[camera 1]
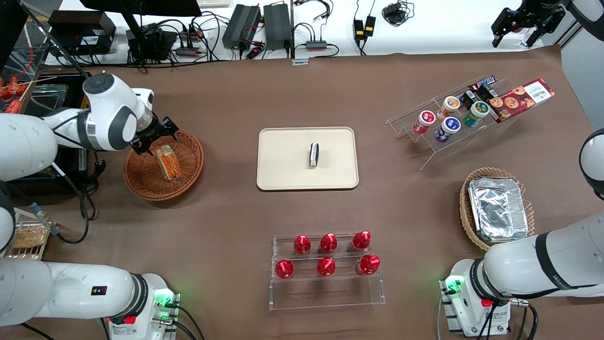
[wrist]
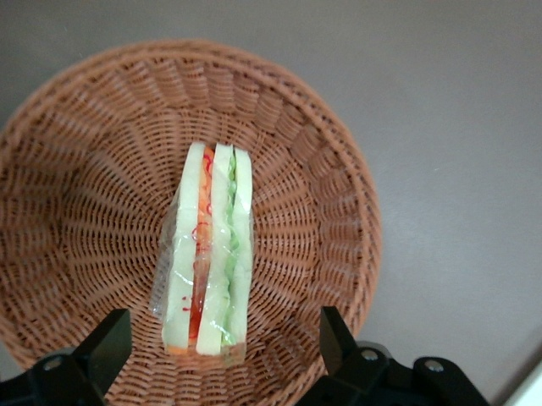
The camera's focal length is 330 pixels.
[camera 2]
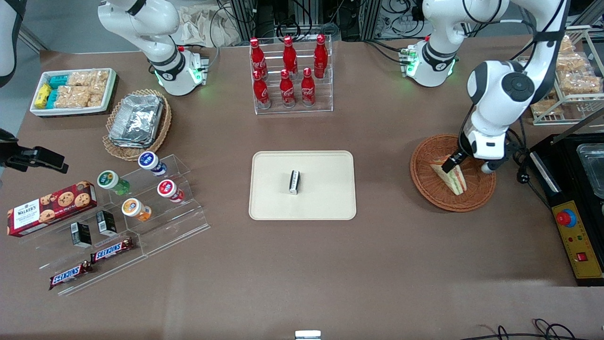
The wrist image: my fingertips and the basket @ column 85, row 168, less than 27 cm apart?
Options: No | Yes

Yes

